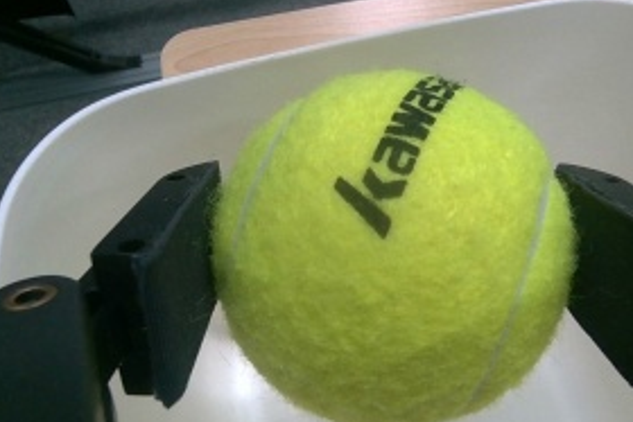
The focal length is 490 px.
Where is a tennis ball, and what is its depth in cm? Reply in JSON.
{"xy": [392, 233], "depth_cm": 7.5}
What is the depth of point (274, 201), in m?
0.082
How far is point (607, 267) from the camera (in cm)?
8.8
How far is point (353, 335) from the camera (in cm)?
7.8
